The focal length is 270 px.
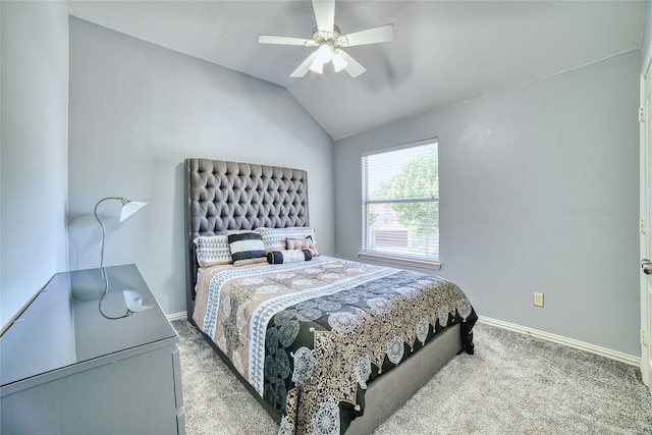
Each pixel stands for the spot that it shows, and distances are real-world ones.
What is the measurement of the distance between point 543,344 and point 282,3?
3.80 m

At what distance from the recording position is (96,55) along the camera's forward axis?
252cm

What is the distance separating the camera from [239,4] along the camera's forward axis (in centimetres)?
238

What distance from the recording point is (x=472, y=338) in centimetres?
227

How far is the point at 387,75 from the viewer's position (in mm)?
3033

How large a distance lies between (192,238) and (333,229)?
7.53 ft

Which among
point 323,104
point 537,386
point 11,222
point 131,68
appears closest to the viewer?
point 11,222

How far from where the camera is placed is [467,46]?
2465 millimetres

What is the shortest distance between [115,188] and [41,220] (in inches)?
46.4

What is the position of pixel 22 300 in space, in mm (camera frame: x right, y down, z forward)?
(-1338, 364, 1182)

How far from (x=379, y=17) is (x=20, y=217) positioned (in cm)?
289

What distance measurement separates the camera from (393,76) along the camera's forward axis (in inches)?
119

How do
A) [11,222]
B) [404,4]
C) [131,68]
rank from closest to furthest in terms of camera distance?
1. [11,222]
2. [404,4]
3. [131,68]

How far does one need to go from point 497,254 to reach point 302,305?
2.25m

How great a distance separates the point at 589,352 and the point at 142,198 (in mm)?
4342

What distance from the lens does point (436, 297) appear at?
2.00m

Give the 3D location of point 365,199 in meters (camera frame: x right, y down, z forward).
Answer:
(0.60, -0.28, 4.09)

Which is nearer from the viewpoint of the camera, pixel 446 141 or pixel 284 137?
pixel 446 141

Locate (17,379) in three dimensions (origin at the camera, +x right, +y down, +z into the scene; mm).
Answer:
(-756, 398, 657)

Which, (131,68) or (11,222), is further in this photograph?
(131,68)

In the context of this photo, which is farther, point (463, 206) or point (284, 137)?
point (284, 137)

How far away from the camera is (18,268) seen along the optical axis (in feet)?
3.83

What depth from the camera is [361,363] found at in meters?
1.38
